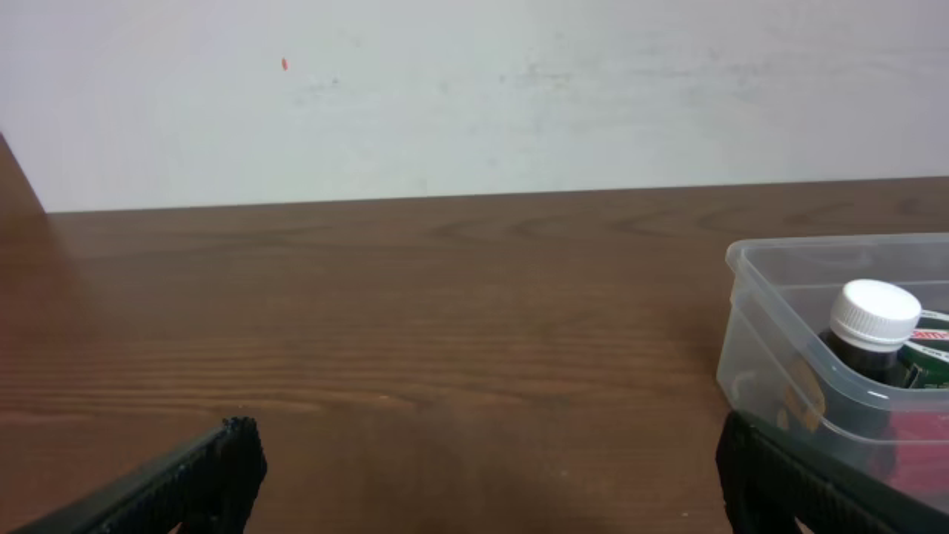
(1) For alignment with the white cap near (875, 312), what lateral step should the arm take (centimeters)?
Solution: 17.3 cm right
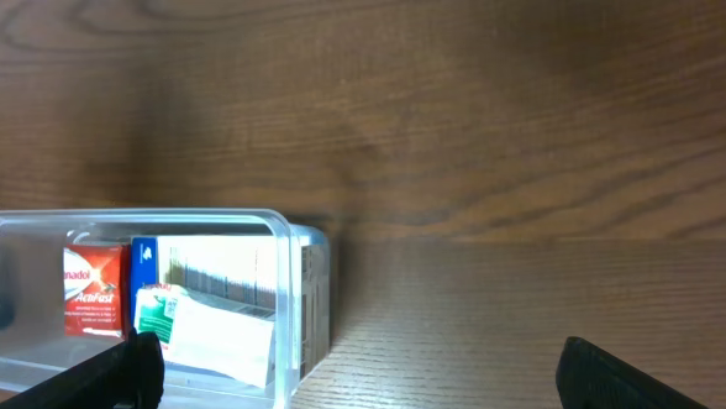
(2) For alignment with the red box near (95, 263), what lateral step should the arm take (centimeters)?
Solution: 21.9 cm left
